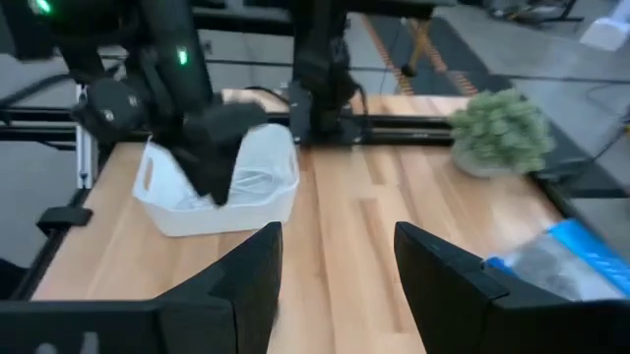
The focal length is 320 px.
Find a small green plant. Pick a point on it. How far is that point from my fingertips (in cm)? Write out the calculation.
Where the fingertips would meet: at (344, 232), depth ≈ 10.9 cm
Small green plant: at (502, 126), depth ≈ 46.2 cm
Forward = object depth - fingertip depth = 46.2 - 10.9 = 35.3 cm
Right of the fingertips ≈ 26.7 cm
Down from the fingertips ≈ -9.5 cm
Distance = √(forward² + right² + down²) = √(35.3² + 26.7² + (-9.5)²) = 45.3 cm
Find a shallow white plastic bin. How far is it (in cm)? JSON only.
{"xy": [184, 214], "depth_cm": 38.9}
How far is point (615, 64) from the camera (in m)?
3.237
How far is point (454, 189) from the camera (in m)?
0.531
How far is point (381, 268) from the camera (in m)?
0.415
